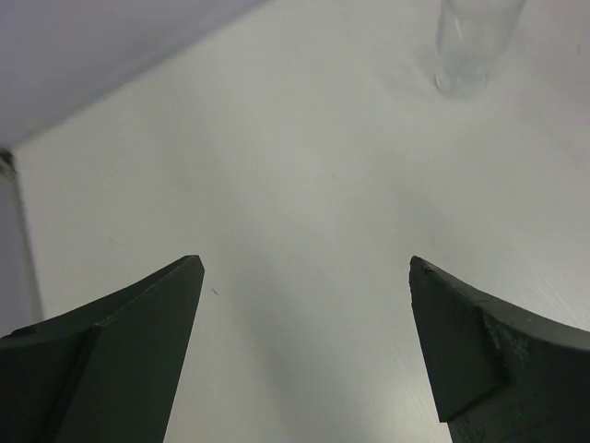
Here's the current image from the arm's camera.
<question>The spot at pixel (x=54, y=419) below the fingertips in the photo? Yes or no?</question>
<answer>yes</answer>
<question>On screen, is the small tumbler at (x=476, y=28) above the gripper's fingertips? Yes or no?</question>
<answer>yes</answer>
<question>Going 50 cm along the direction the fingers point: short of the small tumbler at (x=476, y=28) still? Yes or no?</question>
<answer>no</answer>
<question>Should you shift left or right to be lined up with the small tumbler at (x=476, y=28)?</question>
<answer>right</answer>
